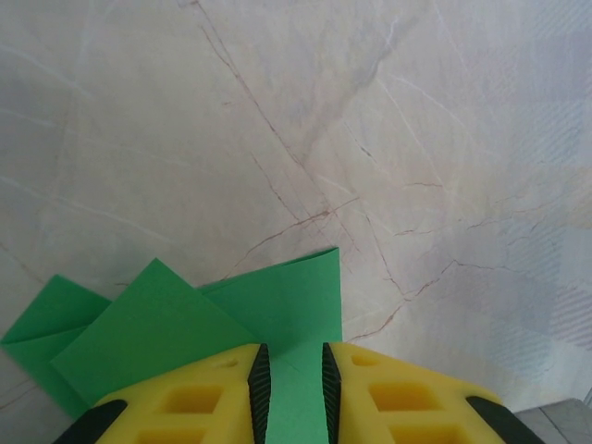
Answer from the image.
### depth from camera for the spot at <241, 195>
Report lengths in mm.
84

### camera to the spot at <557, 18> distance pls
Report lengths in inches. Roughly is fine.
7

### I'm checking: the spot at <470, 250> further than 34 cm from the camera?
no

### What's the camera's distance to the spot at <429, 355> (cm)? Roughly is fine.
15

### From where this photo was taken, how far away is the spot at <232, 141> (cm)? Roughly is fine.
8

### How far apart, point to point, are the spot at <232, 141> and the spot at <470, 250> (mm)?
130

